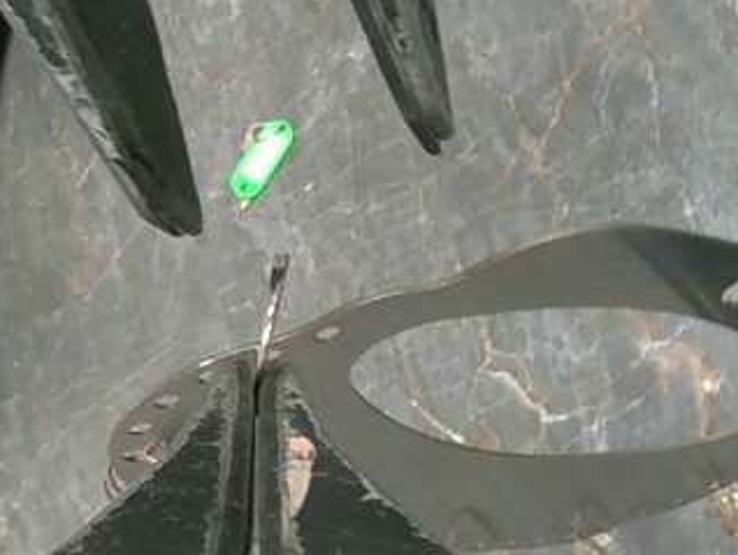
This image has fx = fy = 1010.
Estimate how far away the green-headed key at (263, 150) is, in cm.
56.5
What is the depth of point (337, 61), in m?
0.560
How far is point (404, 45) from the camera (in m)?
0.131
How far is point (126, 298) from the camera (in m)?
0.599
